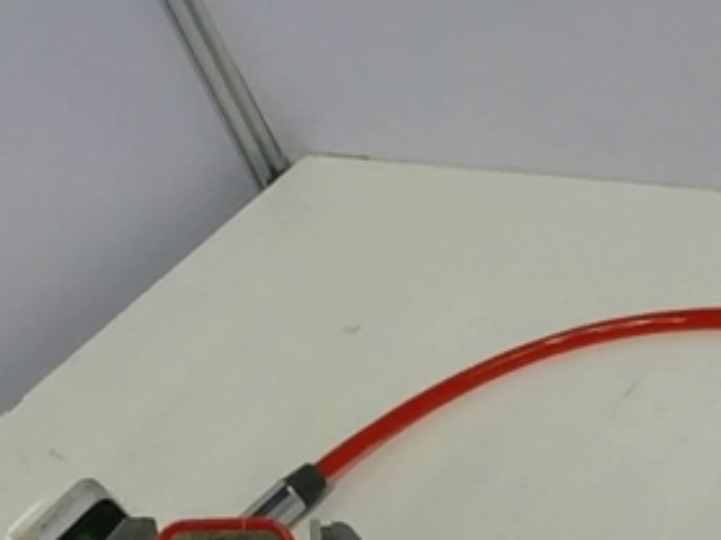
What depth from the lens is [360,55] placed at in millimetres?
907

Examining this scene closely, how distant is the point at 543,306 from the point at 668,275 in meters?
0.080

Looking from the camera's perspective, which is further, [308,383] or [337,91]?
[337,91]

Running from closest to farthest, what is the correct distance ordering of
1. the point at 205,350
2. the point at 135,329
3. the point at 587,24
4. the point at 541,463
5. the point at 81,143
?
1. the point at 541,463
2. the point at 587,24
3. the point at 205,350
4. the point at 135,329
5. the point at 81,143

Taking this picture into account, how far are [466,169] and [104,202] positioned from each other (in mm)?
356

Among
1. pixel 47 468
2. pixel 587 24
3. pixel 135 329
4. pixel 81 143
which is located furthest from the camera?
pixel 81 143

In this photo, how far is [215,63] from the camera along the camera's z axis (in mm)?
1045

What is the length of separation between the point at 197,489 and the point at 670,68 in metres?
0.417

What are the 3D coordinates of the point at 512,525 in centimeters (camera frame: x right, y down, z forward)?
(8.3, 14.0, 55.2)

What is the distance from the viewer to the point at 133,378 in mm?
844

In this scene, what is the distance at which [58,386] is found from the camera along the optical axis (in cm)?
88.5

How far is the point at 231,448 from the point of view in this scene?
707 mm

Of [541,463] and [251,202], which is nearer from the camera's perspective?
[541,463]

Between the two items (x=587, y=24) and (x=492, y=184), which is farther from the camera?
(x=492, y=184)

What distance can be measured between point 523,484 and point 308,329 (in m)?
0.271

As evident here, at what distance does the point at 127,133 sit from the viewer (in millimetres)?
1011

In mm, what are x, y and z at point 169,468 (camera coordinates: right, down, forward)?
(-139, 144, 717)

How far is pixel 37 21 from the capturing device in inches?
36.90

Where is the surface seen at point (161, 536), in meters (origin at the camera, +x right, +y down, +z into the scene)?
(-0.025, 0.034, 0.124)

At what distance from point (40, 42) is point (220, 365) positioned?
1.201ft

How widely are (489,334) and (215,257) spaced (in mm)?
355

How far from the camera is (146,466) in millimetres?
729

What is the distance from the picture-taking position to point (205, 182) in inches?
42.48
